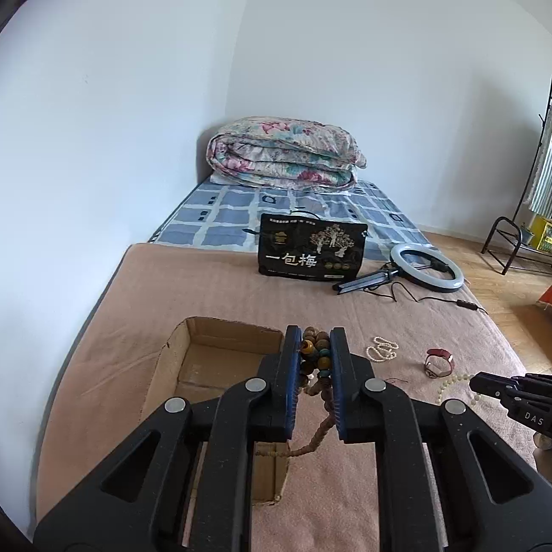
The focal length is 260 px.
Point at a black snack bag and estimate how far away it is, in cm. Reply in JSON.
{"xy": [304, 248], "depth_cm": 58.0}
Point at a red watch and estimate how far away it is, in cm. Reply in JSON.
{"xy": [440, 353], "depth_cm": 41.8}
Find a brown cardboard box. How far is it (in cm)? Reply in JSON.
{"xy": [207, 355], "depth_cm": 38.6}
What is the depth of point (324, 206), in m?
1.113
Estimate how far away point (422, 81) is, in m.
1.325
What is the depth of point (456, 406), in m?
0.061
